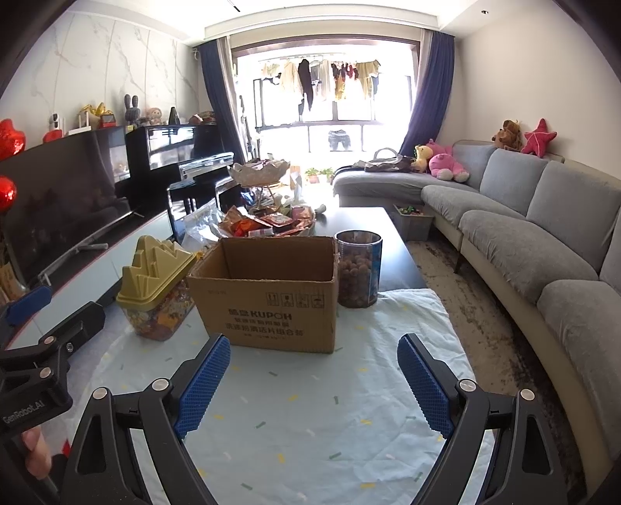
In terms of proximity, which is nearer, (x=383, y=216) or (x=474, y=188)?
(x=383, y=216)

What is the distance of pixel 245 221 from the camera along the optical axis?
666mm

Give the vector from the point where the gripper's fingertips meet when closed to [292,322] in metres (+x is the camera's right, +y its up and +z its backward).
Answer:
(-0.033, -0.045, -0.223)

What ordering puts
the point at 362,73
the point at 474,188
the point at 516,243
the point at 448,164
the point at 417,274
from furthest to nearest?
the point at 362,73 > the point at 448,164 > the point at 474,188 > the point at 516,243 > the point at 417,274

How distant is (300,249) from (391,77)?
3.588 meters

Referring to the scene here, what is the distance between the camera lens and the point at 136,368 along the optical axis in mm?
336

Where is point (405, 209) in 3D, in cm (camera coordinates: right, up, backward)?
(74.9, 48.0, -183.1)

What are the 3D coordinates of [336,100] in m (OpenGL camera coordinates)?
(0.329, 2.409, -2.834)

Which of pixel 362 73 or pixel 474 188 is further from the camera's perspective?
pixel 362 73

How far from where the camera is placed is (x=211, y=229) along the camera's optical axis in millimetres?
686

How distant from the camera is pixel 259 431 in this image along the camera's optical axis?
26.4 cm

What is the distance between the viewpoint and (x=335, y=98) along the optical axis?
2767 millimetres

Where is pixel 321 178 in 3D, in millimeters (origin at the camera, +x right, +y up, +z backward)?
(134, 1546, -3962)

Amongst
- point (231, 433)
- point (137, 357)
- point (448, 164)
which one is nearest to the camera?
point (231, 433)

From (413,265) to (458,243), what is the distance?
848 millimetres

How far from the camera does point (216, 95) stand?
2.096m

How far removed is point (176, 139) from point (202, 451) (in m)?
2.341

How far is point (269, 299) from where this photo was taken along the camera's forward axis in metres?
0.333

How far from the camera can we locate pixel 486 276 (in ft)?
3.042

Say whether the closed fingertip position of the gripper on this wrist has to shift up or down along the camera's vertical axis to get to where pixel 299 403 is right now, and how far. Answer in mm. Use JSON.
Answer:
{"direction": "down", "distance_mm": 159}

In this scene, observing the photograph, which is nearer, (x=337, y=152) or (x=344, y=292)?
(x=344, y=292)

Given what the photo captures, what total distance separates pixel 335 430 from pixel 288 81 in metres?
3.686

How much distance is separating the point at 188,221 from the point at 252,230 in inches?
7.39

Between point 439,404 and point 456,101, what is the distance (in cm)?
319.9

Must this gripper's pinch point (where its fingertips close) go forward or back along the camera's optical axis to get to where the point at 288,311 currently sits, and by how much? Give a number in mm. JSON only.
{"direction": "forward", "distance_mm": 211}

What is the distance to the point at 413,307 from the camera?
464 millimetres

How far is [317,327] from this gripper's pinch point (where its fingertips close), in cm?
22.9
